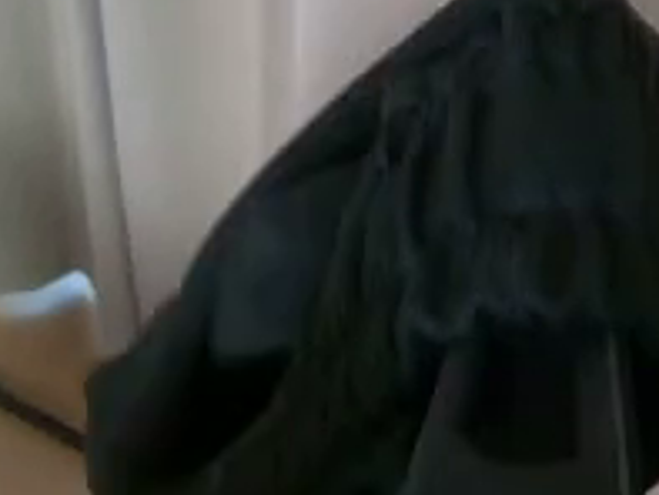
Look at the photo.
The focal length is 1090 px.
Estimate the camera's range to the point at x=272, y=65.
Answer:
about 3.2 feet
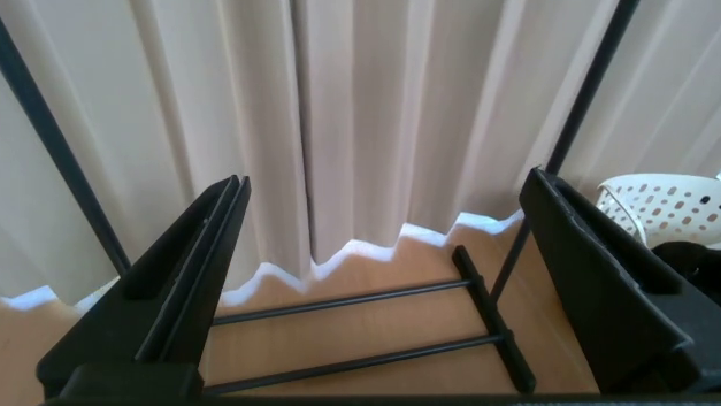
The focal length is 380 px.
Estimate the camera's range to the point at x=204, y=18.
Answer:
about 2.0 feet
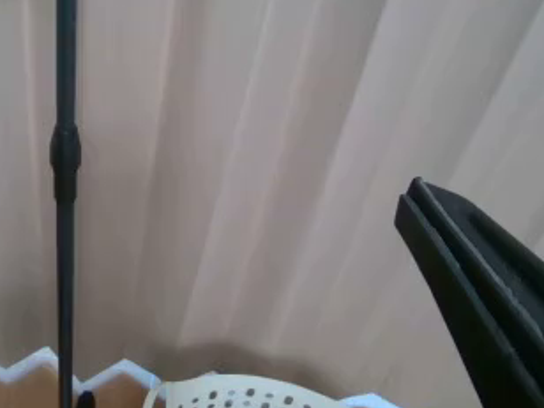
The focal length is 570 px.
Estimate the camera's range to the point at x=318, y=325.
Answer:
about 3.9 feet
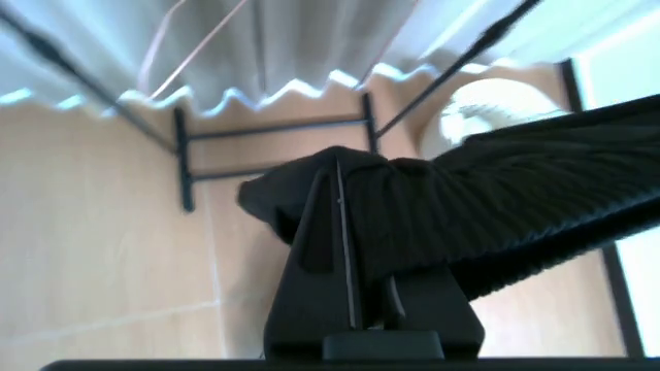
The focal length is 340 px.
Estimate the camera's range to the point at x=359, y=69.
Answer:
about 4.4 feet
